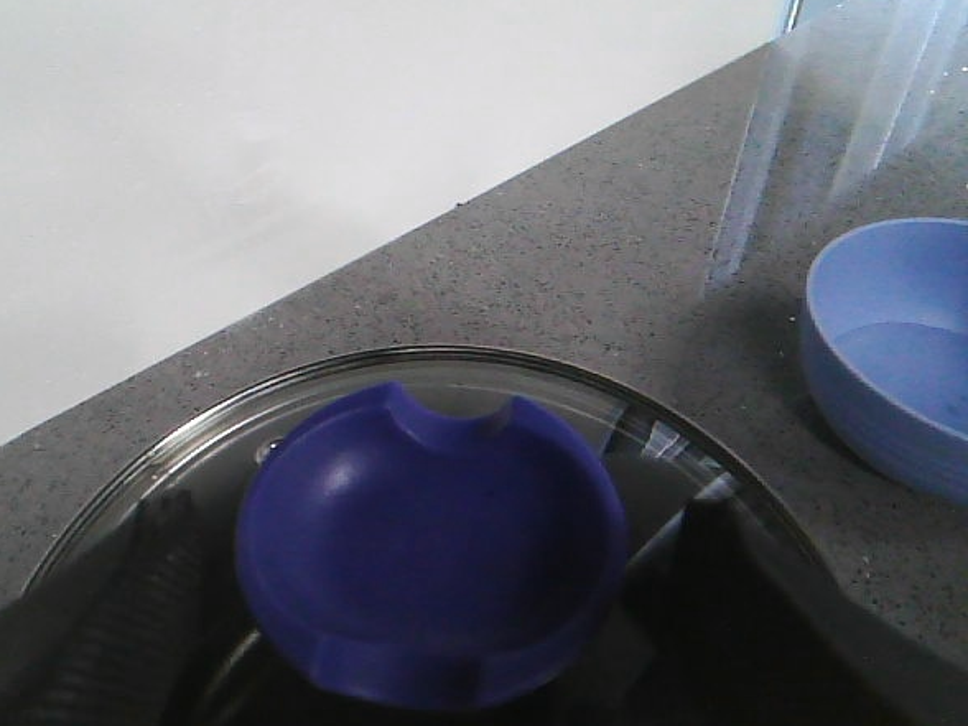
left or right of the gripper, the bowl at 886,305?

right

If we only count the gripper's forward direction, how far is the bowl at 886,305 from the fingertips? In cm, please.

29.2

